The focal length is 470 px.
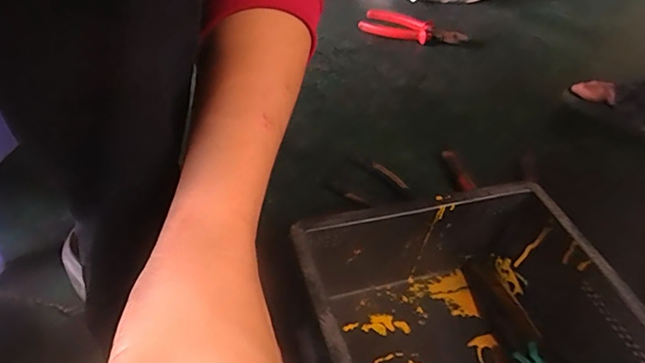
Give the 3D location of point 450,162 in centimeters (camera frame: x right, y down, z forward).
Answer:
(16.7, -2.6, 62.2)

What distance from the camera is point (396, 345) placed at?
0.455m

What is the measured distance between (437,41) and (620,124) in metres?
0.307

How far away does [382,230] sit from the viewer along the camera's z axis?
425 millimetres

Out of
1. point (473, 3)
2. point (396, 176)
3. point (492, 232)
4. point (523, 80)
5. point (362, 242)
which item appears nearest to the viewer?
point (362, 242)

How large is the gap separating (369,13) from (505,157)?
40.1 cm

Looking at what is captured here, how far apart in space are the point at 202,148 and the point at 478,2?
94.5 cm

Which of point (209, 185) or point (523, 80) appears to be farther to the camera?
point (523, 80)

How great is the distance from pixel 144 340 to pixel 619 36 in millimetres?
1010

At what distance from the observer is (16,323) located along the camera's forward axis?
43.4 cm

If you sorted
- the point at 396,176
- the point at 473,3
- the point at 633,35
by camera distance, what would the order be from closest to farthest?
the point at 396,176
the point at 633,35
the point at 473,3

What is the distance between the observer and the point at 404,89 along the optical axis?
74.9cm

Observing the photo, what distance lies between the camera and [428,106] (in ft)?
2.391

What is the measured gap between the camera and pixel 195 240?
165mm

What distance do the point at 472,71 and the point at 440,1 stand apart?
0.936 feet

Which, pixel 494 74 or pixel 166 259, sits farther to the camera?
pixel 494 74

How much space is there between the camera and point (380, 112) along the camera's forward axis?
712 mm

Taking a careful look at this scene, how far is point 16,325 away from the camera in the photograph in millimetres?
434

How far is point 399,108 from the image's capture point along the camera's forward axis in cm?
71.8

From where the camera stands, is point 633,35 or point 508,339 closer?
point 508,339

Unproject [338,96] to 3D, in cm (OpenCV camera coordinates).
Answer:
(2.6, -13.8, 74.1)

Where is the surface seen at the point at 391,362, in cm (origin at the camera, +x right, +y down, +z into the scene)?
(6.2, 16.3, 44.2)

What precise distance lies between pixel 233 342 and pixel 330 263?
282 mm
